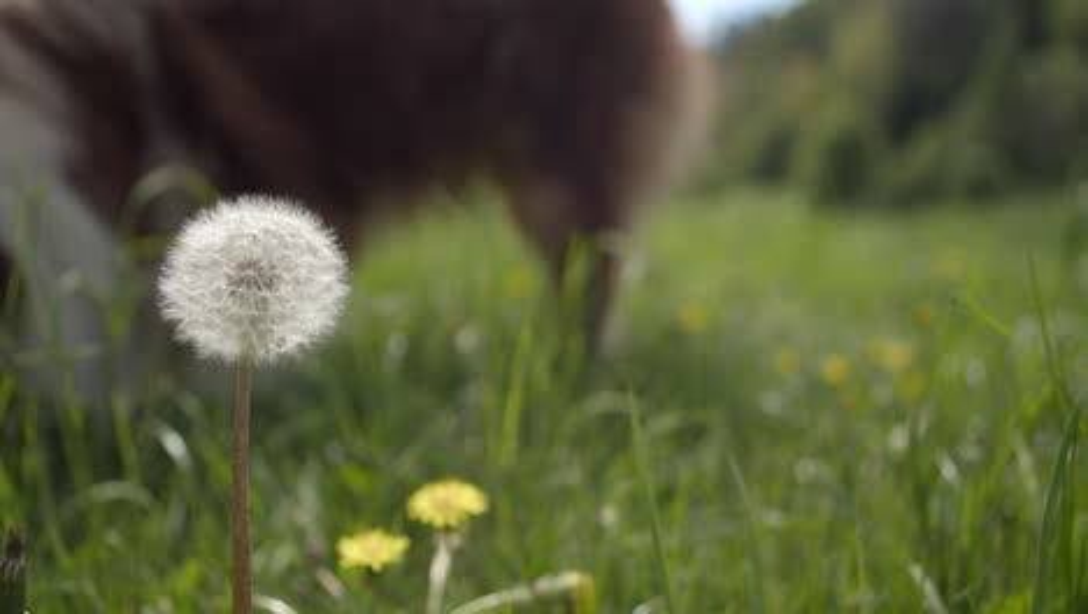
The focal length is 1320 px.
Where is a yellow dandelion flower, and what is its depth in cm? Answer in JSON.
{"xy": [447, 503], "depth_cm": 57.9}
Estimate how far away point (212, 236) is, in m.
0.488
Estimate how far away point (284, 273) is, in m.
0.484
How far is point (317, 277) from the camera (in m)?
0.491
